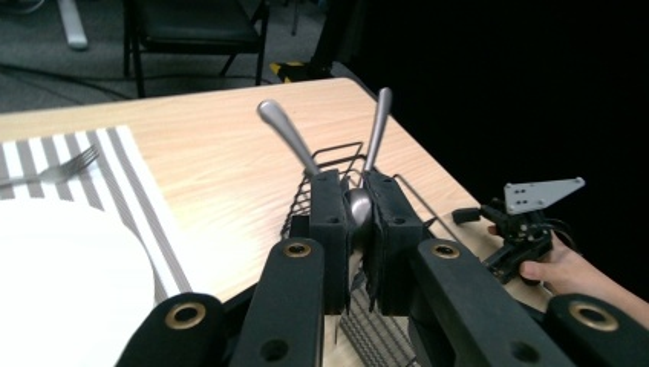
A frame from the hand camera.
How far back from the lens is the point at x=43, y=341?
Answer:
26.8cm
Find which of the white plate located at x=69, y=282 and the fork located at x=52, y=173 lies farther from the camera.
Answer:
the fork
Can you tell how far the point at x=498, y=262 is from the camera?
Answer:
42.6cm
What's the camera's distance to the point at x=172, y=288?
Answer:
33.0cm
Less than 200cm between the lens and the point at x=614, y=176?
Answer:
yep
